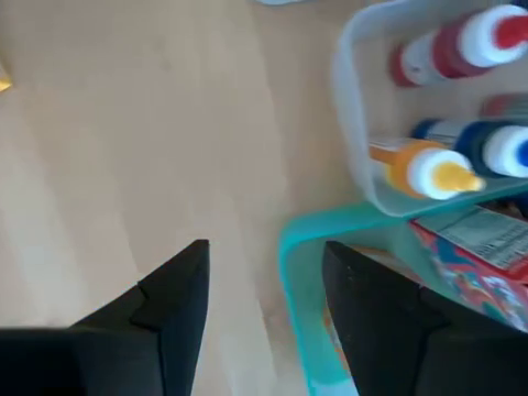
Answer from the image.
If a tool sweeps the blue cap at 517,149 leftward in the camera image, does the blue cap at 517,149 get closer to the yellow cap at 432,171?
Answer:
yes
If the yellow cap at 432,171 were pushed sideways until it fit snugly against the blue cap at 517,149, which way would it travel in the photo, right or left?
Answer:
right
